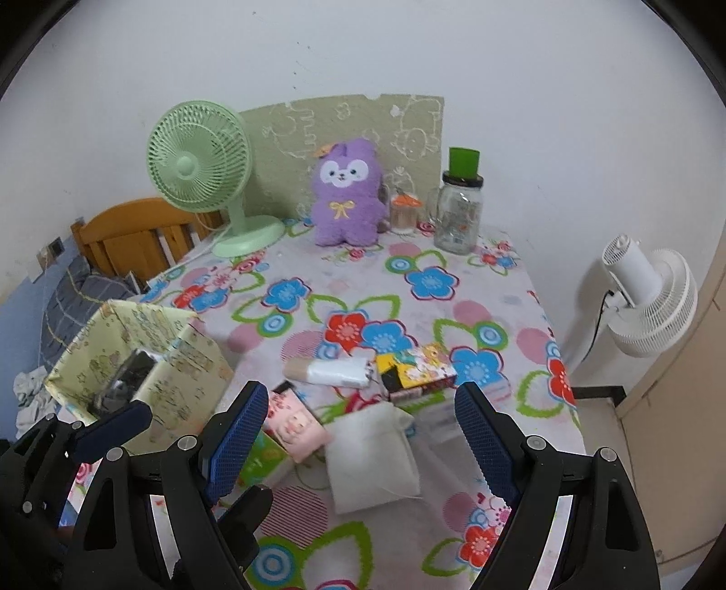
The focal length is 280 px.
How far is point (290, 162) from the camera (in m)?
0.55
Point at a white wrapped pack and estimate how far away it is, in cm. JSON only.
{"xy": [338, 370], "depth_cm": 27.8}
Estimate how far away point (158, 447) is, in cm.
17.2
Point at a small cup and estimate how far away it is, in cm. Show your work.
Position in the image: (404, 213)
Edge pixels: (390, 211), (419, 214)
Size in pixels = sqrt((419 - 390)^2 + (214 - 211)^2) = 29 px
Actual size ≈ 5.7 cm
Distance from the camera = focal length * actual size / size in pixels = 280 * 5.7 / 29 = 55.0 cm
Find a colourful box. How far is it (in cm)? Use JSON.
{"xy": [420, 368], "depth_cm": 26.9}
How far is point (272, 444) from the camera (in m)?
0.21
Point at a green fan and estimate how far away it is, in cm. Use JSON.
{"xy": [204, 173], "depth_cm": 36.6}
